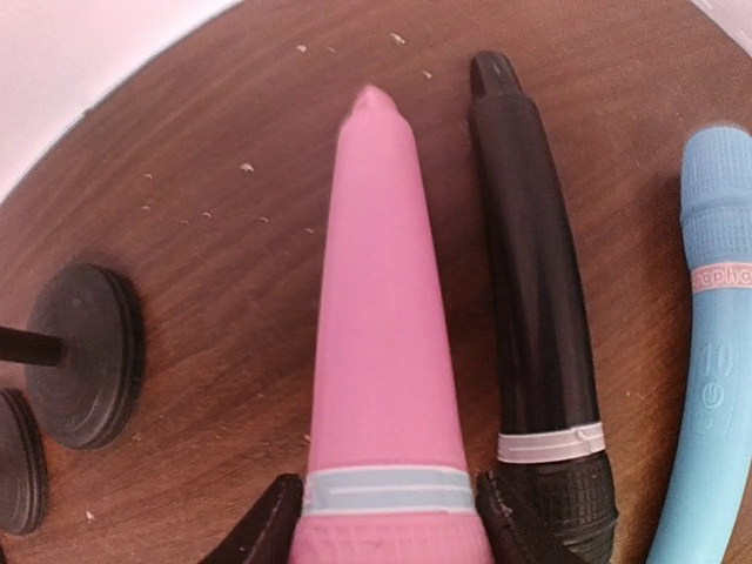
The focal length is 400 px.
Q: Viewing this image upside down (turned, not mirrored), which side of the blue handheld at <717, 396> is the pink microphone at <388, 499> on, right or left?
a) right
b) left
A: a
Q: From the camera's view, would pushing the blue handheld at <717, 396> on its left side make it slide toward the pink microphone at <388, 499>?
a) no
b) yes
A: a
